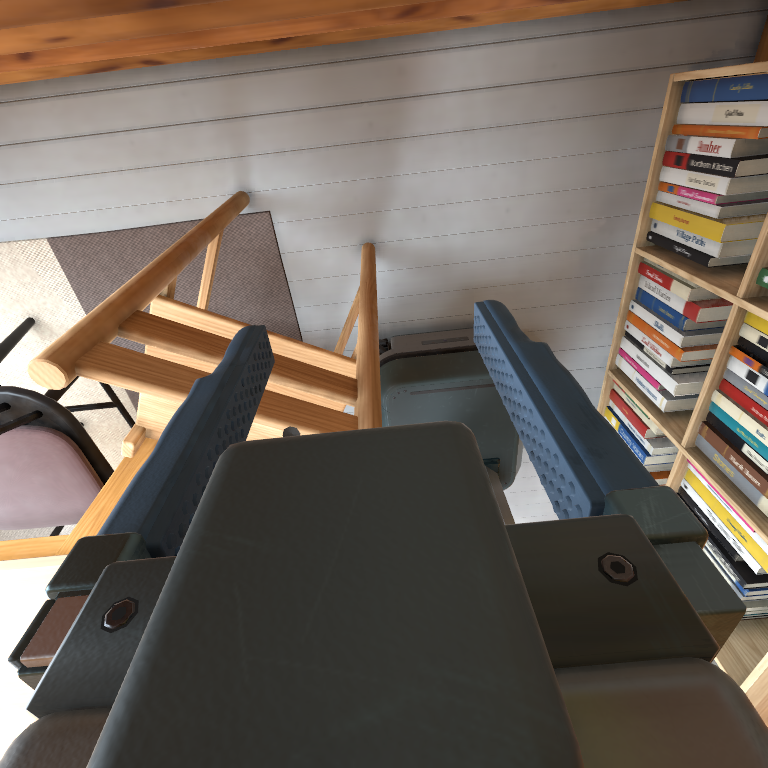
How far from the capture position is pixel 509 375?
12.1cm

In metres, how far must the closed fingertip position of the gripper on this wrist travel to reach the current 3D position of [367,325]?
0.62

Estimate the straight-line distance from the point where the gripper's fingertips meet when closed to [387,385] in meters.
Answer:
1.01

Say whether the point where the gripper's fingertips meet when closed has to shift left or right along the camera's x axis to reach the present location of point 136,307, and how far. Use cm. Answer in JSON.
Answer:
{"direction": "left", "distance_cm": 33.3}

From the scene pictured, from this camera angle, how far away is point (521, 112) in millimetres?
1046

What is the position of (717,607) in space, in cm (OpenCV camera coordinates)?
(4.8, 3.2, 6.1)

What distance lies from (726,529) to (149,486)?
1.14 m

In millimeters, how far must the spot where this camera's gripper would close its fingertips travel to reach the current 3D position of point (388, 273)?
1130

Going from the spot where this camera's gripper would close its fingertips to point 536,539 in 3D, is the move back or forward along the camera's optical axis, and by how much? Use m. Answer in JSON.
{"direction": "back", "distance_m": 0.107}

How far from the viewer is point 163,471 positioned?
0.314 ft

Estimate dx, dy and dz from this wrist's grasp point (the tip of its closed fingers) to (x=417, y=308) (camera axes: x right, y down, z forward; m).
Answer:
(0.110, -0.216, 1.150)

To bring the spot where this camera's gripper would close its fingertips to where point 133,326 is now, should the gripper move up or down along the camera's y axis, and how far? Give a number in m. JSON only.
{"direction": "up", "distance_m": 0.054}

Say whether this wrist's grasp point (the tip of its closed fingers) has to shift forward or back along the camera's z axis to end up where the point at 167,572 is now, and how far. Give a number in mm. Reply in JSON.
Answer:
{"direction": "back", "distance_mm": 105}

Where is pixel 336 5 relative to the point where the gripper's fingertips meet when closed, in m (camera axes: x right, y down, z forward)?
(-0.064, -0.527, 0.441)

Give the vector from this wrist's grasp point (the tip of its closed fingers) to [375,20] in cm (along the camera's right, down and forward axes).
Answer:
(-1.0, -61.7, 57.0)

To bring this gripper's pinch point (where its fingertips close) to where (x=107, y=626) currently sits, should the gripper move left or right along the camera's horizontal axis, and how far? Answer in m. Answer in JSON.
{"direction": "left", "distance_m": 0.032}

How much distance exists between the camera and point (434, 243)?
121.1cm

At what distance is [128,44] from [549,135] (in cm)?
93.4

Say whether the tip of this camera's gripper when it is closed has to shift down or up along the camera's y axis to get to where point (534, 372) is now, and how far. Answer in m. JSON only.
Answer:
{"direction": "down", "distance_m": 0.017}

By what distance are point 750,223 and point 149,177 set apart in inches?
53.40
